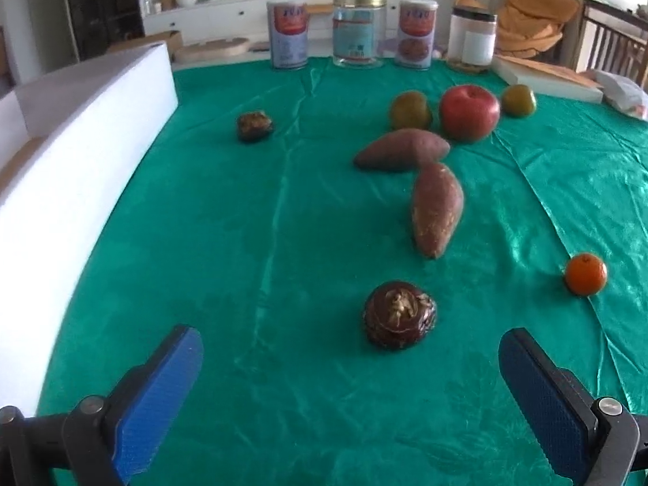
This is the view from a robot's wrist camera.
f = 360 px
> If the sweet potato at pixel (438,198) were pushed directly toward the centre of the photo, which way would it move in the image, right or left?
left
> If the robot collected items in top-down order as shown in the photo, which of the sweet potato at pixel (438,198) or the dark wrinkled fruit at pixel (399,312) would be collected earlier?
the sweet potato
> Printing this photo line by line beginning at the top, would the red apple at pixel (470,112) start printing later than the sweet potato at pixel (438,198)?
no
